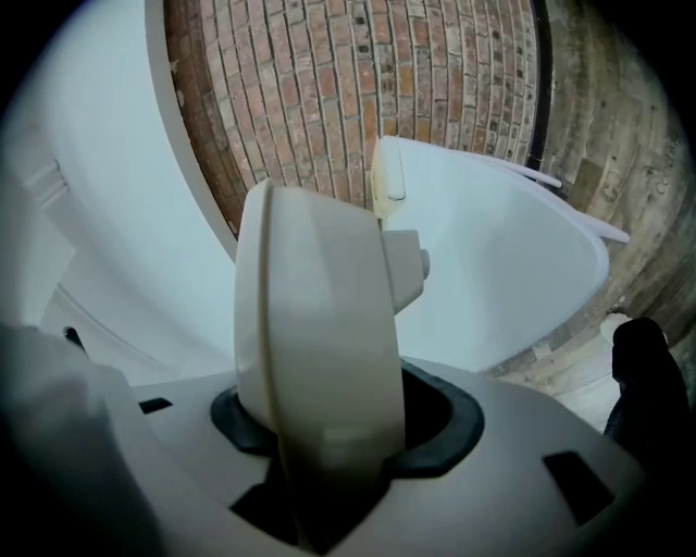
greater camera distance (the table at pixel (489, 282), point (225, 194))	Point (225, 194)
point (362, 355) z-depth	2.5 inches
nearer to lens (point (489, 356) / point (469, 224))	Point (489, 356)
